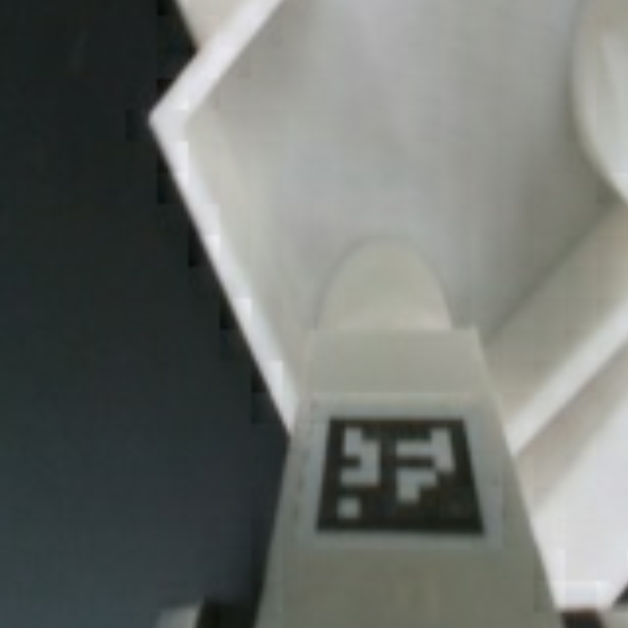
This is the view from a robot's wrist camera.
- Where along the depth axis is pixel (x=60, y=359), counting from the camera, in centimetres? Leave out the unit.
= 15.3
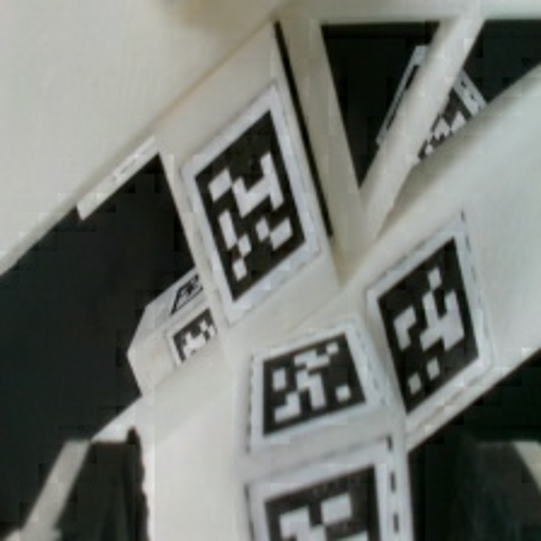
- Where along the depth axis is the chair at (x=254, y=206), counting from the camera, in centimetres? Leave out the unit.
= 9.1
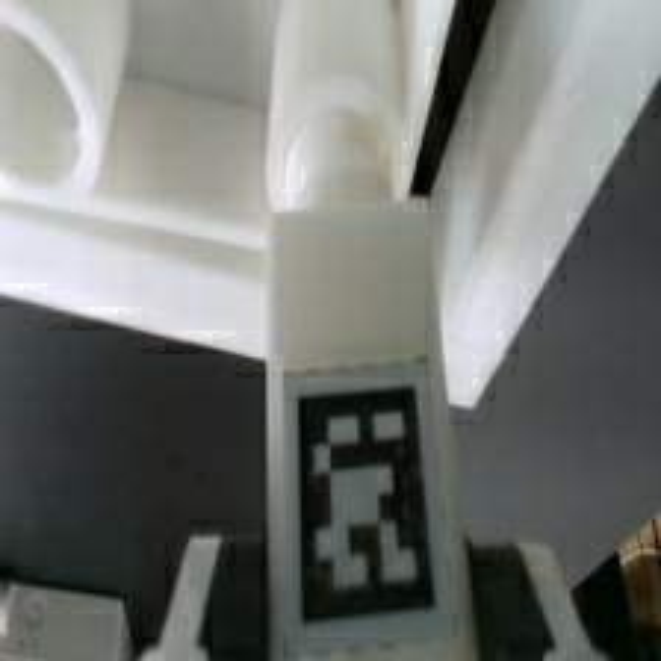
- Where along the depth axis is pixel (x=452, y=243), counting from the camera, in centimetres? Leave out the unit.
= 12.7
